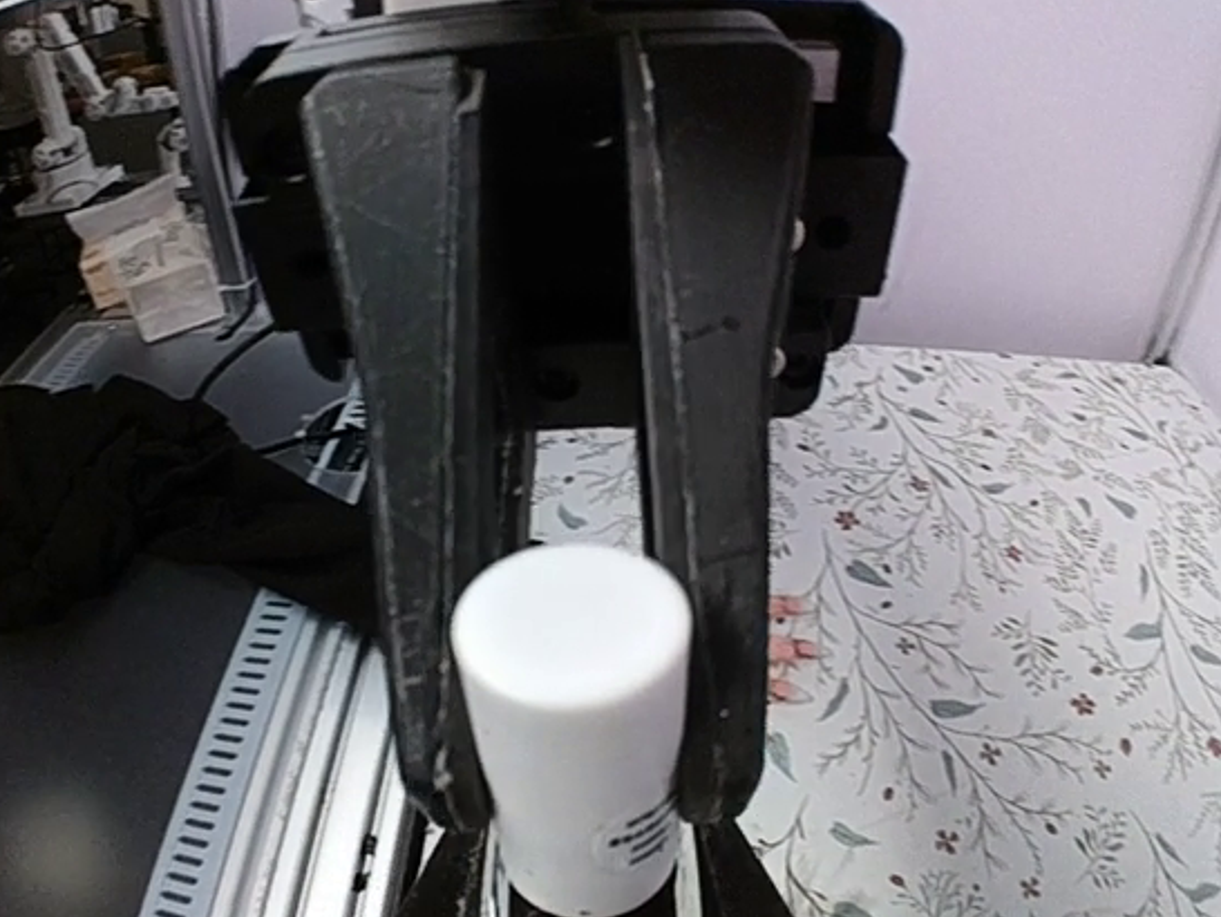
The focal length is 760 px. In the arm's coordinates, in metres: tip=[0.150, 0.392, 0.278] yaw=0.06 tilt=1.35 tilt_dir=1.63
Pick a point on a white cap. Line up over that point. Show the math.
White cap: at (571, 636)
Where the gripper would land: (591, 825)
Error right in the picture ≈ -0.002 m
Error up in the picture ≈ -0.011 m (as if seen from straight overhead; perspective puts the point's pixel above the landing spot)
Picture right, in the arm's axes = (cos(yaw), sin(yaw)) = (cos(0.06), sin(0.06)) = (0.998, 0.060)
Picture up, in the arm's axes = (-sin(yaw), cos(yaw)) = (-0.060, 0.998)
Move = error right × picture right + error up × picture up = -0.002 × (0.998, 0.060) + (-0.011) × (-0.060, 0.998) = (-0.001, -0.011) m
Goal = tip + move = (0.150, 0.392) + (-0.001, -0.011) = (0.149, 0.381) m
Distance to move = √((-0.001)² + (-0.011)²) = 0.011 m
Lined up already (within 0.02 m)? 0.011 < 0.02, so yes
